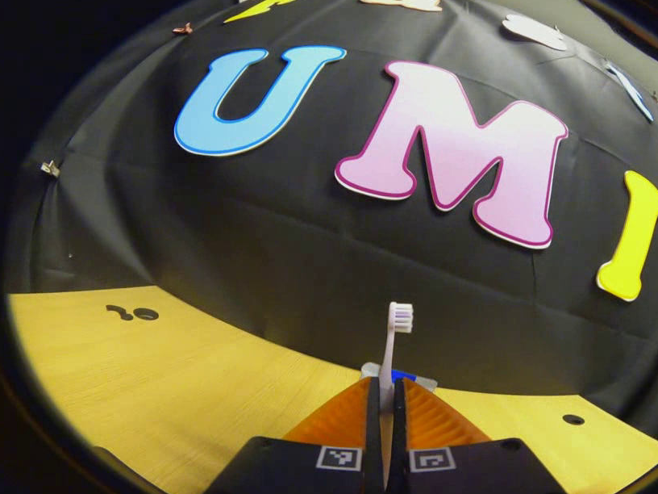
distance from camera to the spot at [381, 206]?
35.2cm

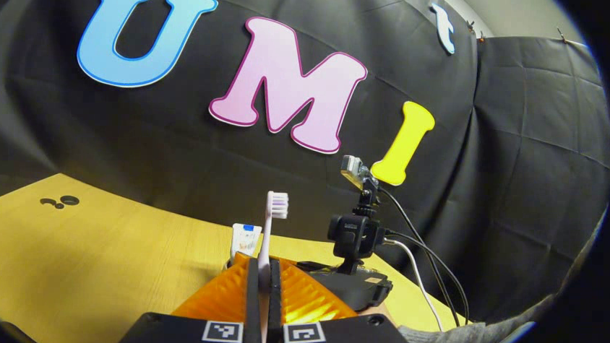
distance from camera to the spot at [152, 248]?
37.5cm

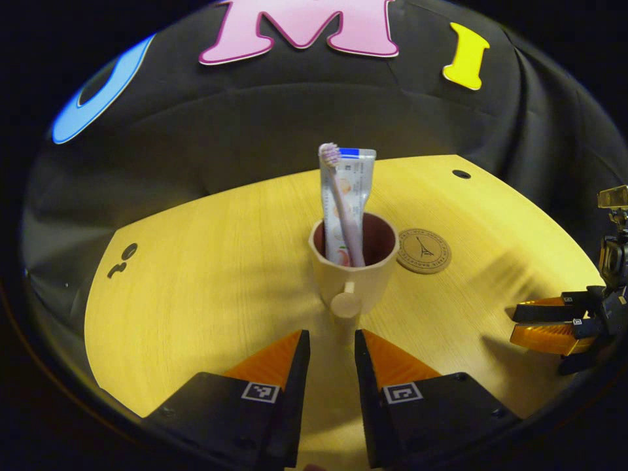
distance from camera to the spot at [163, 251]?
31.6cm

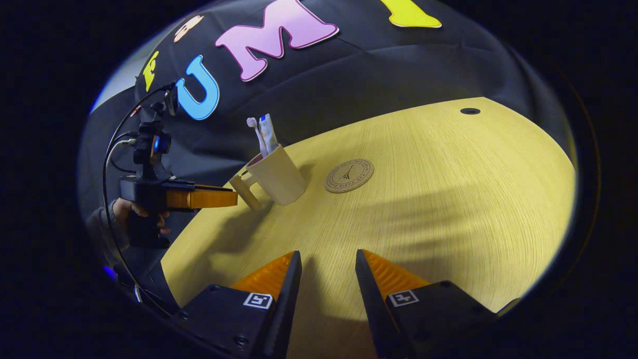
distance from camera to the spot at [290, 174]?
31.0cm

